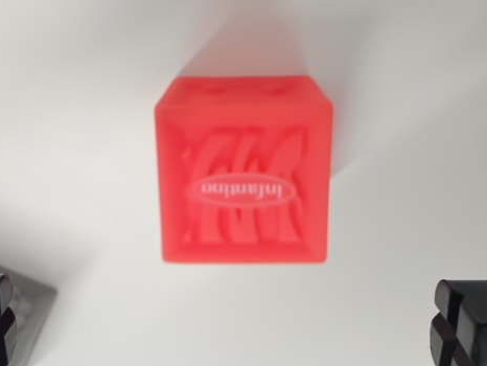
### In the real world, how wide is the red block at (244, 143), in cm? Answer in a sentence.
The width of the red block at (244, 143) is 5.3 centimetres.

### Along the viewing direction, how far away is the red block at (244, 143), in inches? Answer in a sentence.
The red block at (244, 143) is at a depth of 6.4 inches.

